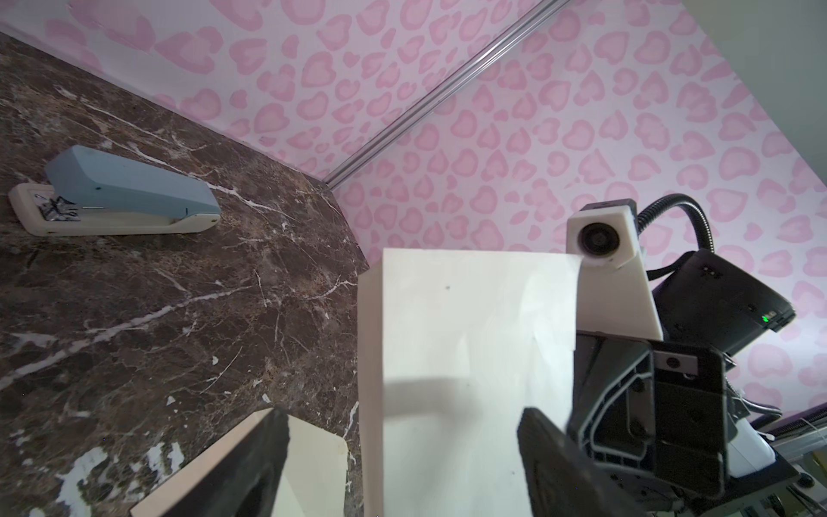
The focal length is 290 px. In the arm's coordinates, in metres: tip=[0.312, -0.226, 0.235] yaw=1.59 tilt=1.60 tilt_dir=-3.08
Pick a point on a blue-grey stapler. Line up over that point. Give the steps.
Blue-grey stapler: pixel (107, 194)
Spot straight below the gripper: (399, 425)
Gap right in the image ≈ -0.161 m
Gap up in the image ≈ 0.164 m
Image right, in the arm's axes = (cos(yaw), sin(yaw)) = (cos(1.59), sin(1.59)) = (-0.019, 1.000)
Image up, in the arm's axes = (-sin(yaw), cos(yaw)) = (-1.000, -0.019)
Move = gap right × image right + gap up × image up = -0.161 × (-0.019, 1.000) + 0.164 × (-1.000, -0.019) = (-0.161, -0.164) m
Target = tip + move = (0.312, -0.226) + (-0.161, -0.164) = (0.151, -0.390) m
Length of the move = √((-0.161)² + (-0.164)²) = 0.230 m
Lined up to begin with (within 0.02 m)? 0.230 ≥ 0.02, so no
